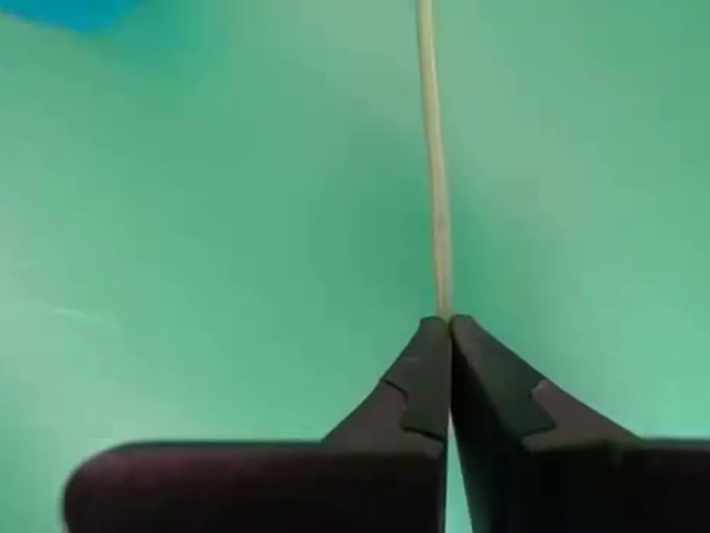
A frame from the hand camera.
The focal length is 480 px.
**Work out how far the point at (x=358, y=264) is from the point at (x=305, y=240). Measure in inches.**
0.8

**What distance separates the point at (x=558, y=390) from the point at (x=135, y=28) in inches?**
7.3

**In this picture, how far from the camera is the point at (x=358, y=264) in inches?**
6.8

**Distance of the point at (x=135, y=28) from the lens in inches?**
7.0

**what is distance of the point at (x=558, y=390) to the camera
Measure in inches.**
2.7

